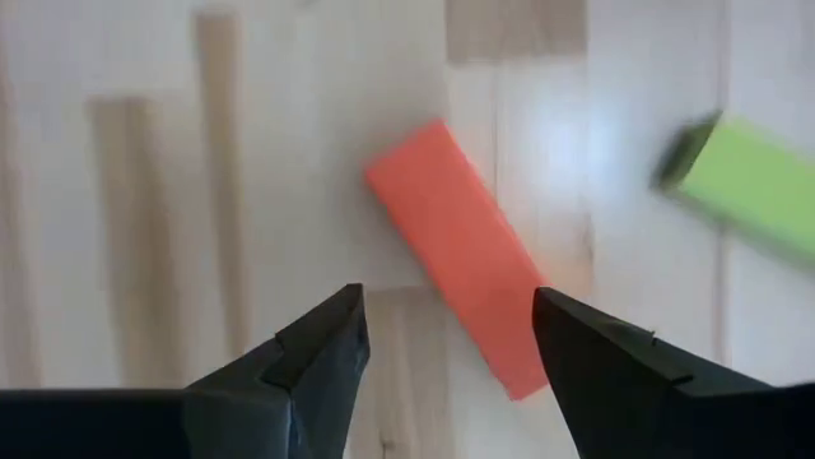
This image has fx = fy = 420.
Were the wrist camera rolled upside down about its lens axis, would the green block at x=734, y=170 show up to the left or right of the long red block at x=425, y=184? Left
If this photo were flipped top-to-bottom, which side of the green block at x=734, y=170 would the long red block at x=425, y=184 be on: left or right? Left
